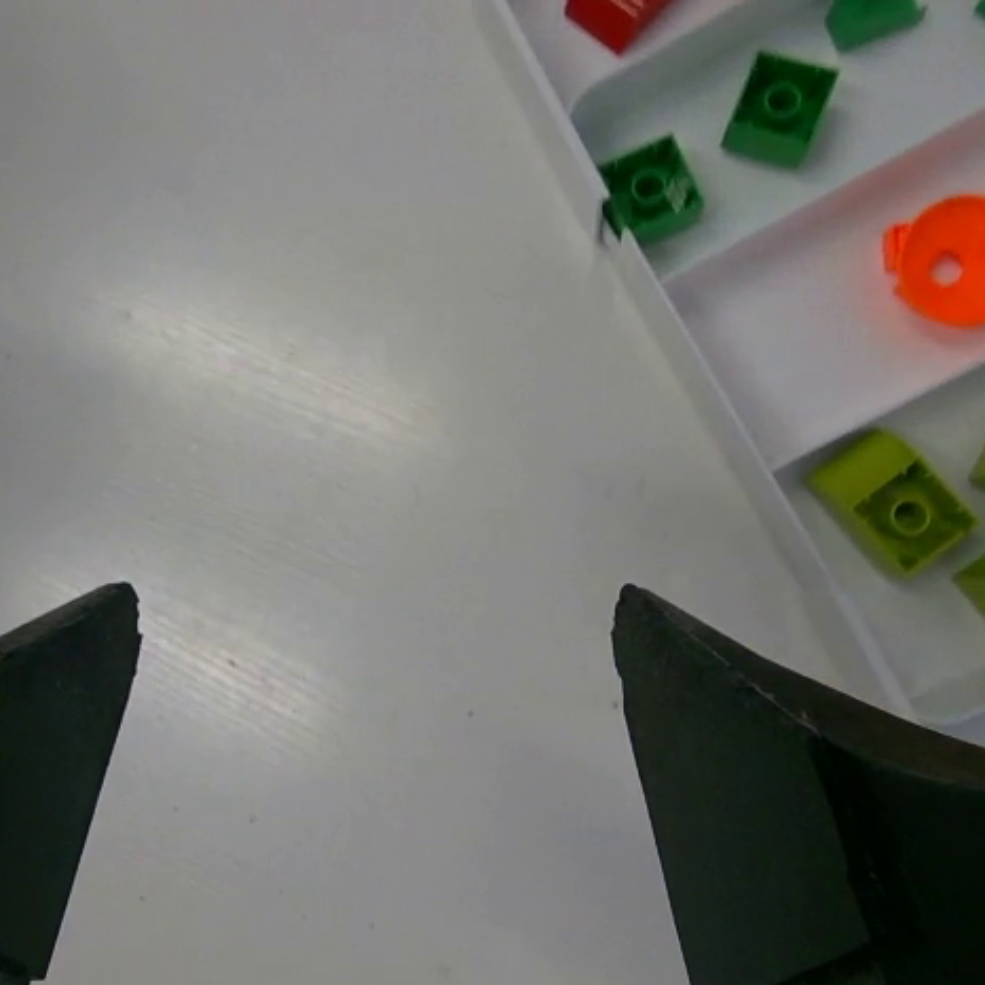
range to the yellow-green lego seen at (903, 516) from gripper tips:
23.8 centimetres
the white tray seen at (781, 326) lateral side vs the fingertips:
right
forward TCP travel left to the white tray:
18.2 centimetres
